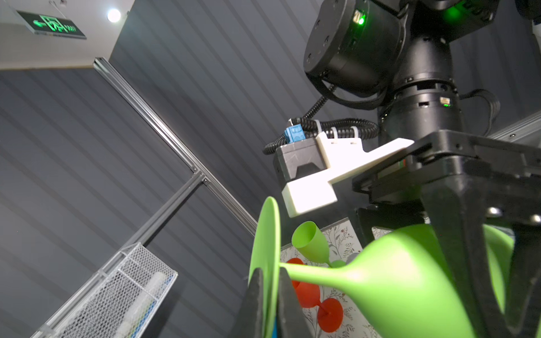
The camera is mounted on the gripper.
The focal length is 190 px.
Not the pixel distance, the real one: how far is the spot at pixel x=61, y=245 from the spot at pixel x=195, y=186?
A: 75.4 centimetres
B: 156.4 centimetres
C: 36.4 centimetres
C
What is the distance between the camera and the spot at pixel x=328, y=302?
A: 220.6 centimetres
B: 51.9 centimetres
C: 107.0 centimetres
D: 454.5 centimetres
B
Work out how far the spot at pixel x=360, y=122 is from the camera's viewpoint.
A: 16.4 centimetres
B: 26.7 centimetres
A
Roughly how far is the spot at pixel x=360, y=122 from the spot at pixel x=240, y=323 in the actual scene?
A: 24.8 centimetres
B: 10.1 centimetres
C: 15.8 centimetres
C
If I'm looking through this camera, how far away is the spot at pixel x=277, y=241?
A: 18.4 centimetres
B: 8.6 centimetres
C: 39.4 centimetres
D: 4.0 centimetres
B
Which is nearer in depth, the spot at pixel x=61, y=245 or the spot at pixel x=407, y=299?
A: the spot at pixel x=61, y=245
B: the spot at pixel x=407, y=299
B
